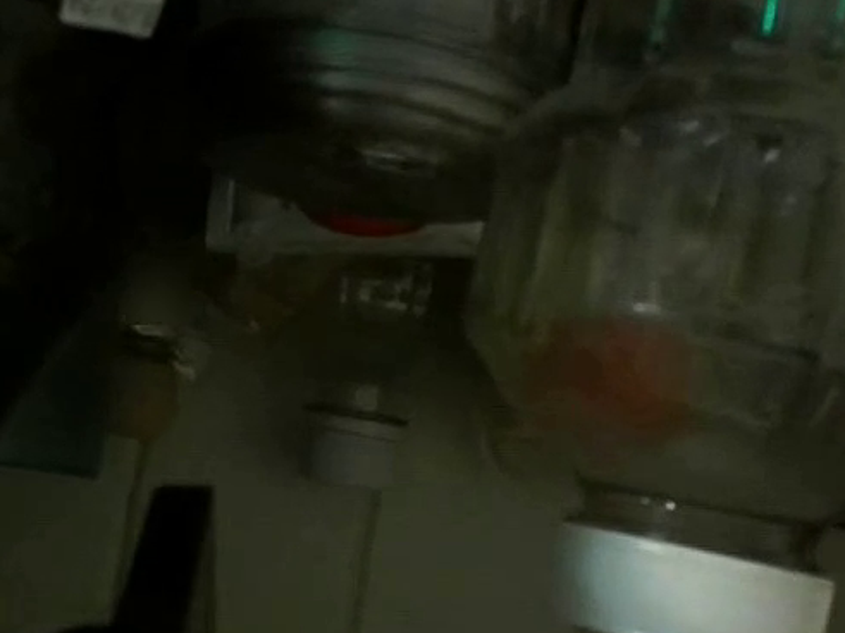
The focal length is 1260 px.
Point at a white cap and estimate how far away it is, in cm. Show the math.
Position in the image: (716, 608)
Edge pixels: (560, 574), (824, 631)
Span in the image = √((824 − 560)² + (631 − 574)²) = 270 px
Real span ≈ 3.6 cm
Distance from the camera = focal length × real span ÷ span in the image = 1260 × 3.6 ÷ 270 = 16.8 cm
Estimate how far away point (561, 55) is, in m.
0.229
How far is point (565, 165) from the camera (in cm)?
17.1
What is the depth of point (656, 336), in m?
0.161
